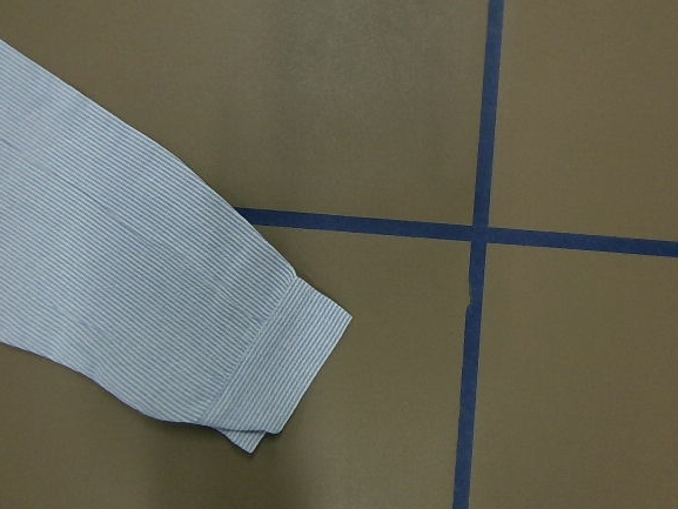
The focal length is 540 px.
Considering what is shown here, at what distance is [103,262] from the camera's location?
0.338 metres

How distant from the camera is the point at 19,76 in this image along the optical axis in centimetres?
34.1

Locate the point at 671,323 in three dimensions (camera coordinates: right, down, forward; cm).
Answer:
(21.2, 4.4, 34.6)

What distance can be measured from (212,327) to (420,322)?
0.427 ft

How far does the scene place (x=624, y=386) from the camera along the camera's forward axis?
344 millimetres

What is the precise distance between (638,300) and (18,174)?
1.309 ft

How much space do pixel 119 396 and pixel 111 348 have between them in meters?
0.030

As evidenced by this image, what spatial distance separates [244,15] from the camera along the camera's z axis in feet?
1.142

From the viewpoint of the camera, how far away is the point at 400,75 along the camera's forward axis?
0.348m

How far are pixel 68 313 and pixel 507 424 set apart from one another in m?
0.282

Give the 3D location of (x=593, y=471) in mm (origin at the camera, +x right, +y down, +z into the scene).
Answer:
(161, 137, 342)

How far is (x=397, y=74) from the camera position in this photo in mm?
348

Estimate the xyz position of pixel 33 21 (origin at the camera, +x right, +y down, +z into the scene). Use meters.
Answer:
(-0.195, -0.149, 0.346)

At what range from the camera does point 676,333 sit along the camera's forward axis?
13.64 inches

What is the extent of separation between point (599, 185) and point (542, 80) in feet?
0.251

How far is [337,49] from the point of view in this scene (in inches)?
13.71

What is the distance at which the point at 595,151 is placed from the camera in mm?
349

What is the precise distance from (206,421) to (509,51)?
0.299 metres
